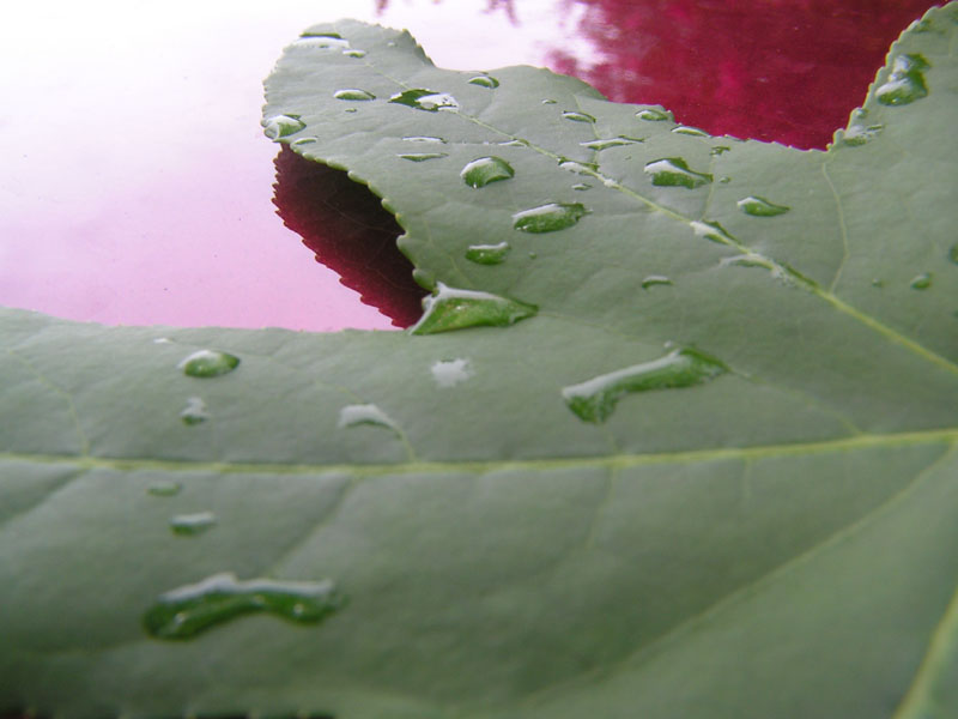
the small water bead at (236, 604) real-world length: 13 millimetres
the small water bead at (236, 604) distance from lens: 78 millimetres
